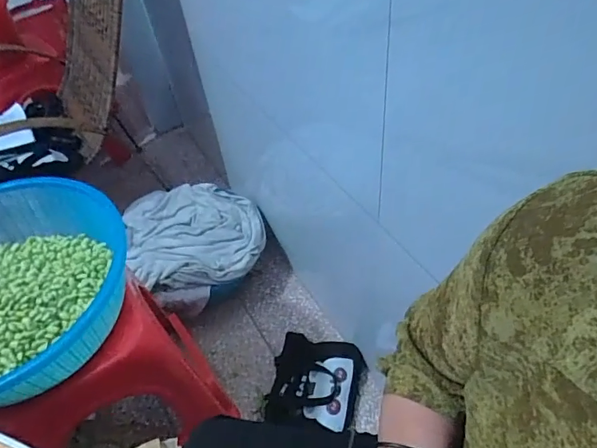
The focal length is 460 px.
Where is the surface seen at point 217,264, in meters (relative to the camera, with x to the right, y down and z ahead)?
(-0.220, 0.110, 1.233)

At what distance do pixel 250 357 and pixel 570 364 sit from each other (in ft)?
3.697

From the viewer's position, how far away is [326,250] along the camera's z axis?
4.387ft

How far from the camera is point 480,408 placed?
301 mm

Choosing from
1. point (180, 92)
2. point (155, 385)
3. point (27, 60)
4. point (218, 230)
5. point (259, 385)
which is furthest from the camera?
point (180, 92)

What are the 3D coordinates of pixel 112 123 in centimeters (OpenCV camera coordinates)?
(-75.4, -40.9, 185.5)

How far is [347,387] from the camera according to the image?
109.5cm

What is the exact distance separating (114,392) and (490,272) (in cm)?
71.9

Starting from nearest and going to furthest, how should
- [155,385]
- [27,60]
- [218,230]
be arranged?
1. [155,385]
2. [218,230]
3. [27,60]

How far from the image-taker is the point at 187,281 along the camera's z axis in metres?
1.212

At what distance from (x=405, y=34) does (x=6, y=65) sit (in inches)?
62.72

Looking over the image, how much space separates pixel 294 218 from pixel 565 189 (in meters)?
1.117

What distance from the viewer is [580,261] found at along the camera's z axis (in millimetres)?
221

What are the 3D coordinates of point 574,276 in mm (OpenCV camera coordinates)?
(135, 25, 223)

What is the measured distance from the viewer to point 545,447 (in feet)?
0.781

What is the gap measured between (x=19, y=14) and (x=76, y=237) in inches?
61.81

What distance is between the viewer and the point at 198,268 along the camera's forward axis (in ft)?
3.989

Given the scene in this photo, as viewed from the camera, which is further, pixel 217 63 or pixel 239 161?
pixel 239 161

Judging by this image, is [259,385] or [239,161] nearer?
[259,385]

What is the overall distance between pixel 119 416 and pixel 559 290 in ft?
3.921

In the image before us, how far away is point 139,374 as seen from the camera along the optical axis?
0.807 meters

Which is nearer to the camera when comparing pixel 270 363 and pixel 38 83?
pixel 270 363

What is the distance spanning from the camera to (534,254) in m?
0.241
